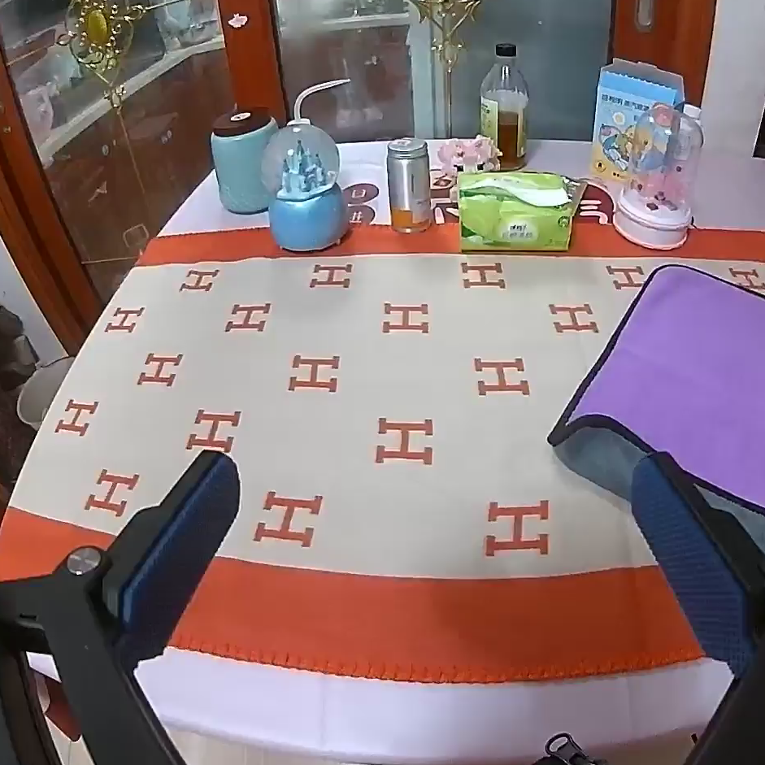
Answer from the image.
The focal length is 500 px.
(1) If you nudge a selection box from the domed ornament to the green tissue pack on this image using arrow keys, do you press left or right?
Solution: Left.
(2) Seen from the camera, in which direction would pushing the green tissue pack sideways never bring it nearer to the domed ornament: right or left?
Solution: Left.
(3) Suppose a sheet of paper hides the photo's right half. Would most of the teal canister be hidden?
Solution: No.
(4) For someone looking through this camera's viewfinder, is the teal canister on their left or right?
Solution: Left.
